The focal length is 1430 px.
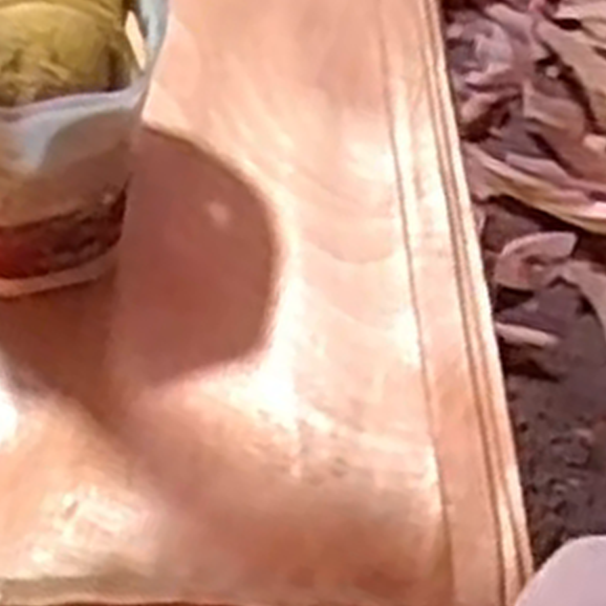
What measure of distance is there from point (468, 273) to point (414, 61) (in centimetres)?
14.1

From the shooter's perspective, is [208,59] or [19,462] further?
[208,59]

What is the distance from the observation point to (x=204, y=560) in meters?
0.600

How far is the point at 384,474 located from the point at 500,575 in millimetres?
65

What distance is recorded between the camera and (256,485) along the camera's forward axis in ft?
2.068

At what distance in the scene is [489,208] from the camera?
1738mm

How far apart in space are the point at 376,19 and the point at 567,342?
0.904 m

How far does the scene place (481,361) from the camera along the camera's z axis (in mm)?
688

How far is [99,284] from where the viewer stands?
685mm

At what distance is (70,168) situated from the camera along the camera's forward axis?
605 millimetres

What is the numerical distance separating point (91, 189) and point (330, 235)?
0.454 ft

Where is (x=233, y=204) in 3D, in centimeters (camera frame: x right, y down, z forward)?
(-3.5, -4.9, 71.7)

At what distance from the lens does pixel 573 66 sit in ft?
6.169

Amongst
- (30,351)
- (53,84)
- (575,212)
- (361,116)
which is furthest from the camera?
(575,212)

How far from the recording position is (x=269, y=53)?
773 millimetres

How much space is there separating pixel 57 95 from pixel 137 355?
5.73 inches

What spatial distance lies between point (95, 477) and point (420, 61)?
311mm

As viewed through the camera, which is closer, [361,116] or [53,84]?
[53,84]

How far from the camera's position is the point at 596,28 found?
1912 mm

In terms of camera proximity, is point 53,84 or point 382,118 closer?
point 53,84

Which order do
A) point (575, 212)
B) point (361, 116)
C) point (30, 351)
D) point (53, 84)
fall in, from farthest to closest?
point (575, 212)
point (361, 116)
point (30, 351)
point (53, 84)

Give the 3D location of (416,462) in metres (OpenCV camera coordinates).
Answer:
(0.050, 0.071, 0.648)

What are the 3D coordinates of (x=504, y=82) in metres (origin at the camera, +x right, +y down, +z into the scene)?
(0.256, -0.282, 1.856)
